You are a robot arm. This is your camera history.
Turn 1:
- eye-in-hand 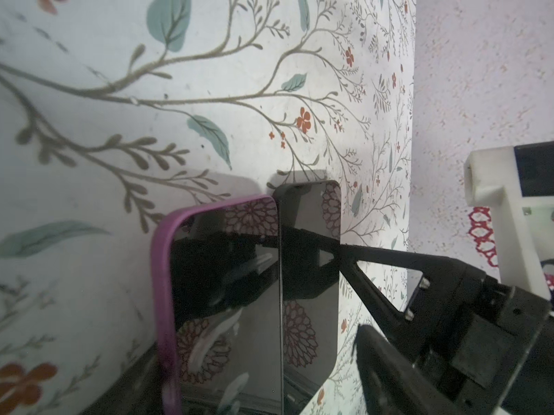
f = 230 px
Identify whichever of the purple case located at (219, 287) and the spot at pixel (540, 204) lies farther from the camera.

spot at pixel (540, 204)

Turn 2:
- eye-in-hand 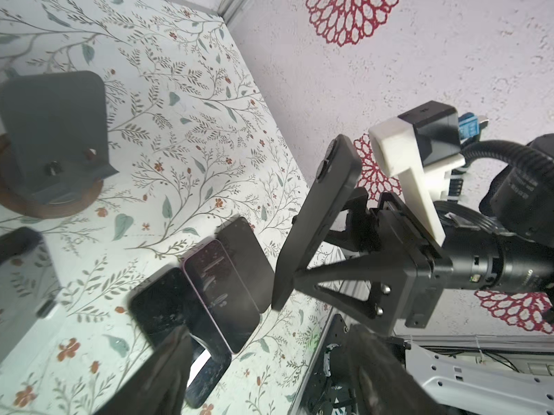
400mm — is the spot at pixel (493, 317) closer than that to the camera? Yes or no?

no

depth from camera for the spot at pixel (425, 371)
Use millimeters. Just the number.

346

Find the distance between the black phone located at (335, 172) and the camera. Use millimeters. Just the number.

164

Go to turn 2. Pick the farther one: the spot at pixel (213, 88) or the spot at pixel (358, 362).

spot at pixel (213, 88)

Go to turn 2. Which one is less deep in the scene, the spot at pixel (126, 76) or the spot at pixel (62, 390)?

spot at pixel (62, 390)

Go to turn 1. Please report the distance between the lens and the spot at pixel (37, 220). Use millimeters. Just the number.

63

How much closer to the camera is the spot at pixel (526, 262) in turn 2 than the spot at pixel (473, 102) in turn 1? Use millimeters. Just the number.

189

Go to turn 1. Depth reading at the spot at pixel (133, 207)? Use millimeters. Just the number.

82

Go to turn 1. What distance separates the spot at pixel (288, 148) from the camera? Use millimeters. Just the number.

145

